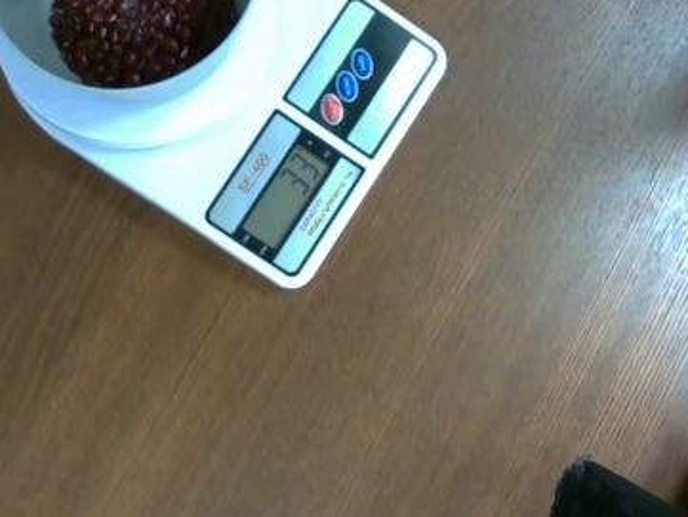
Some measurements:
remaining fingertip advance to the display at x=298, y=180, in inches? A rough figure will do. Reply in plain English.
Measured along the approach axis, the fingertips are short of the display at x=298, y=180 by 9in.
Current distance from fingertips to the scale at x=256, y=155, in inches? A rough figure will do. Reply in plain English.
The scale lies roughly 9in from the fingertips.
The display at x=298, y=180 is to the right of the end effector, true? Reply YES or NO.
YES
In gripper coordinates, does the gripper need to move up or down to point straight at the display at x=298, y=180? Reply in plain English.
For pointing at the display at x=298, y=180, the required vertical shift in the end effector's frame is down.
